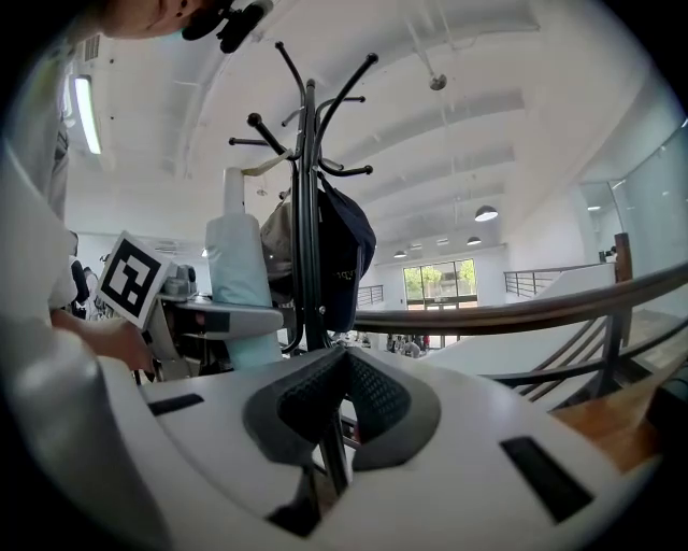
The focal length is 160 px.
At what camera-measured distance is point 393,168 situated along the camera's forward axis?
3249mm

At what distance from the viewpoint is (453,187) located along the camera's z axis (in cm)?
341.8

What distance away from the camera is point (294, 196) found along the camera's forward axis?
0.27 m

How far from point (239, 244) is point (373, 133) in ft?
11.39

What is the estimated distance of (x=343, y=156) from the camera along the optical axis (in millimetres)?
2983

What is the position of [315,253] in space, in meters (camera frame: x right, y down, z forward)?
(-0.048, -0.030, 0.251)

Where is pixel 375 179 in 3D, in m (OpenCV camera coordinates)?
(0.726, -2.282, 3.632)

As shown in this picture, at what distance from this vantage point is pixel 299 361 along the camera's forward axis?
8.4 cm

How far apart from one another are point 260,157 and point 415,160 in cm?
315.1

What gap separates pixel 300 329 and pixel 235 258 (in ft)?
0.51

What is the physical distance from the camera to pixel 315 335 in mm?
245

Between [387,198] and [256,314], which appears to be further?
[387,198]

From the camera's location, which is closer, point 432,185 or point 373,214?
point 432,185

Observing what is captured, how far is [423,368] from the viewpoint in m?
0.07

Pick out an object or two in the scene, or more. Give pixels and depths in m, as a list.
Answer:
- dark blue garment (347, 253): 0.271 m
- black coat stand (311, 214): 0.257 m

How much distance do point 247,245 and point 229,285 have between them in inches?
1.89

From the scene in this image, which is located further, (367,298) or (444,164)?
(367,298)

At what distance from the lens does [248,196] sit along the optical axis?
11.133 feet
